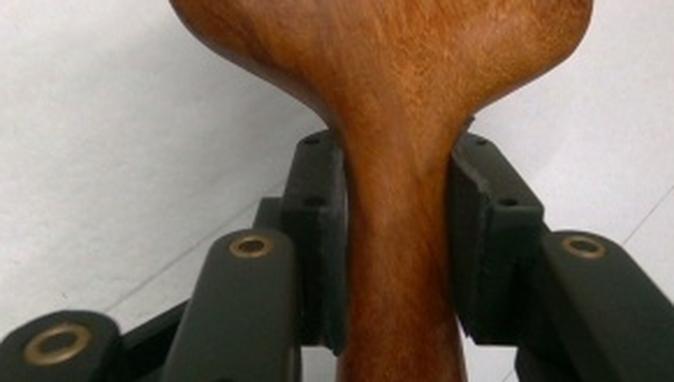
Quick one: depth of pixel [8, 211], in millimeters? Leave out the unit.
148
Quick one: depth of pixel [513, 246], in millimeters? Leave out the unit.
76
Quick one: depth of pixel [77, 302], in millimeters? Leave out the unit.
142
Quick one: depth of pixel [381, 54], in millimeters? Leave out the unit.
91
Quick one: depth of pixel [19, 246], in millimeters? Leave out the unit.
145
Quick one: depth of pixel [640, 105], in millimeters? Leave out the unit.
198
